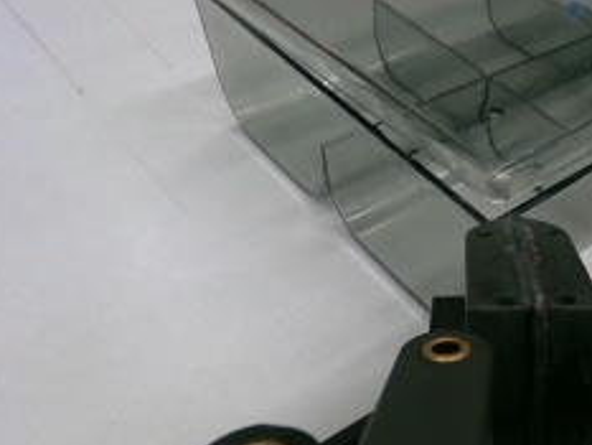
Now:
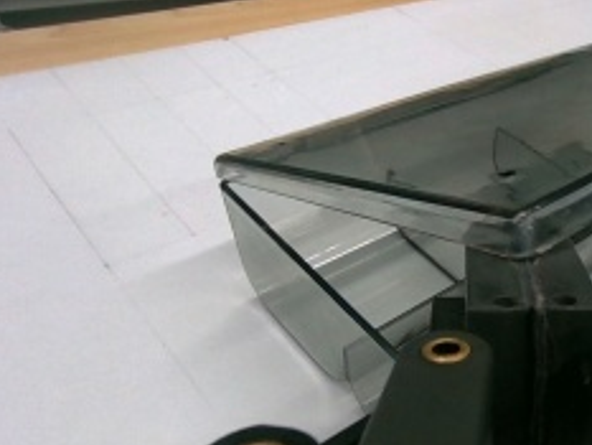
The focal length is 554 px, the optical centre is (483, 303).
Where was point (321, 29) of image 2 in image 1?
out of view
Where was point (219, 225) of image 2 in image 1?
[199, 59]
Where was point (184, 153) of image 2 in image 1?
out of view
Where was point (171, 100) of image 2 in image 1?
out of view
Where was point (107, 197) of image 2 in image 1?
[80, 29]
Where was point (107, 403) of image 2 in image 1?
[85, 210]
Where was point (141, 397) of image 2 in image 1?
[118, 207]
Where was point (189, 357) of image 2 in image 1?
[167, 174]
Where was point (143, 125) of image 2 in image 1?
out of view
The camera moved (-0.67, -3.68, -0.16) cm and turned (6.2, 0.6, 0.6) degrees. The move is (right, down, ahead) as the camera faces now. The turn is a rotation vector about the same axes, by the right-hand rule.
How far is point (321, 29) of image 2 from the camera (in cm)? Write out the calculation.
In image 1: out of view, so can't triangulate
Depth by eye ≈ 34.6 cm
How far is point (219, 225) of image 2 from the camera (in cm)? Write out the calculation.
In image 1: (199, 59)
Lens distortion: small
With the camera's turn undone = (199, 59) rotated by (-6.2, -0.6, -0.6) degrees = (201, 129)
Disparity in y = 129 - 225 = -96 px
Pixels from centre = 129 - 303 = -174 px
Depth = (focal length * move down - pixels from centre * move ahead) / disparity = (554 * (-3.68) - (-174) * (-0.16)) / (-96) = (-2038.72 - 27.84) / (-96) = -2066.56 / (-96) = 21.5 cm
